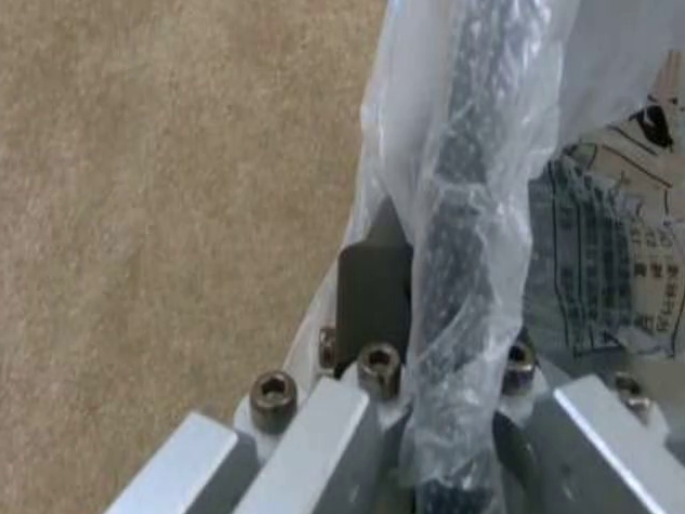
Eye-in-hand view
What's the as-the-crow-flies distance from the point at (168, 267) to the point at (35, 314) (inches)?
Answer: about 4 inches
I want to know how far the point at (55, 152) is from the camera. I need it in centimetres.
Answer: about 41 centimetres
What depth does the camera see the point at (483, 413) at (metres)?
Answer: about 0.09 metres
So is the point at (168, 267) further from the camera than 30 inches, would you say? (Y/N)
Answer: N
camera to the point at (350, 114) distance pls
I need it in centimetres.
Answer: about 48 centimetres
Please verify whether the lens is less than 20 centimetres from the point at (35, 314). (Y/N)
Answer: N
